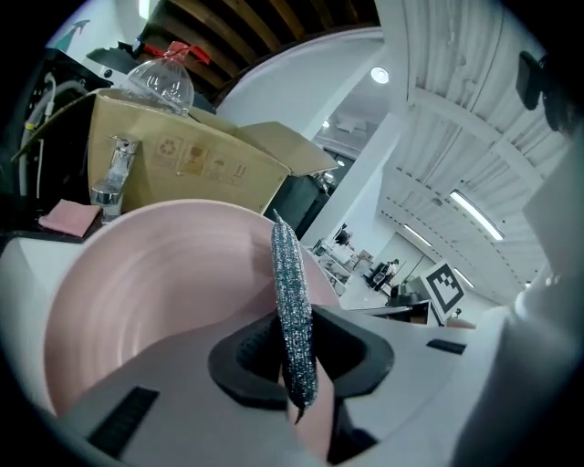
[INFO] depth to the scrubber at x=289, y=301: 9 centimeters
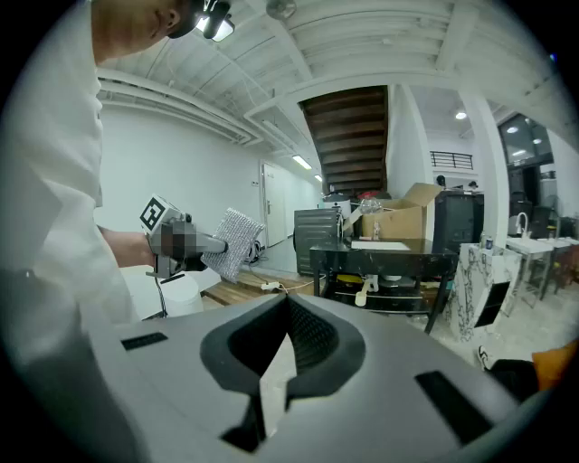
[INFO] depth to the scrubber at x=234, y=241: 24 centimeters
